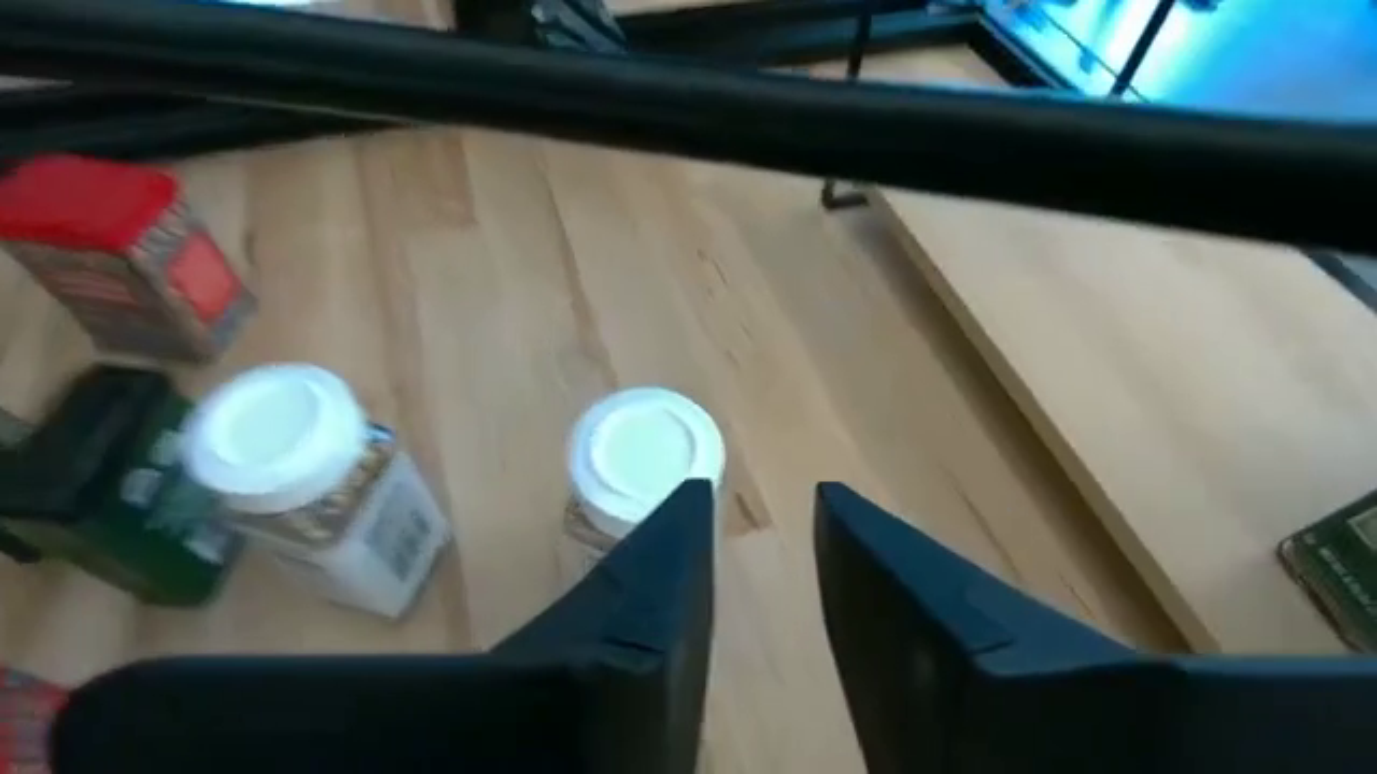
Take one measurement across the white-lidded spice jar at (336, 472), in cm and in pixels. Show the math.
Physical size ~ 5.1 cm
Opposite edges: (263, 546), (384, 426)
Size in the image = sqrt((384 - 263)**2 + (546 - 426)**2) = 170 px
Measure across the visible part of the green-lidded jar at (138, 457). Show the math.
Physical size ~ 6.8 cm
Opposite edges: (87, 571), (171, 387)
Size in the image = sqrt((171 - 87)**2 + (571 - 387)**2) = 202 px
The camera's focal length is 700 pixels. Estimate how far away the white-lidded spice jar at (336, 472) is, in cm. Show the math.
Depth = focal length * physical size / size in the image = 700 * 5.1 / 170 = 21.0 cm
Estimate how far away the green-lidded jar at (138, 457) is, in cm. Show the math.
Depth = focal length * physical size / size in the image = 700 * 6.8 / 202 = 23.6 cm
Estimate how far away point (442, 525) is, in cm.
27.9
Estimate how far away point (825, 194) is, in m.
0.43
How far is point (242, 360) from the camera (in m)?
0.34
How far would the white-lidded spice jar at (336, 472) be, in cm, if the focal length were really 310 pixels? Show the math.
Depth = focal length * physical size / size in the image = 310 * 5.1 / 170 = 9.3 cm
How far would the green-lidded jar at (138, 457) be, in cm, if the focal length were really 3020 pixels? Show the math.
Depth = focal length * physical size / size in the image = 3020 * 6.8 / 202 = 101.7 cm
